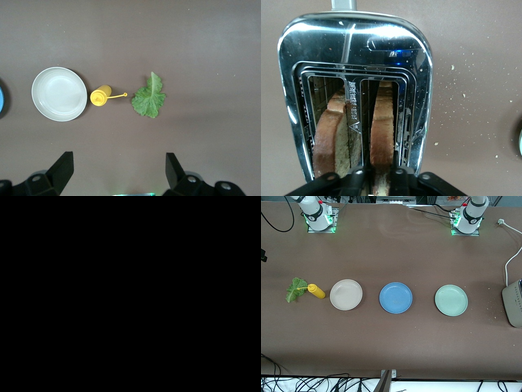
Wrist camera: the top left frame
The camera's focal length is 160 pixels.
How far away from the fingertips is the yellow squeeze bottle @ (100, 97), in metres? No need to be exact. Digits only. 0.29
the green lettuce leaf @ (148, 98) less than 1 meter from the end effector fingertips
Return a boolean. True
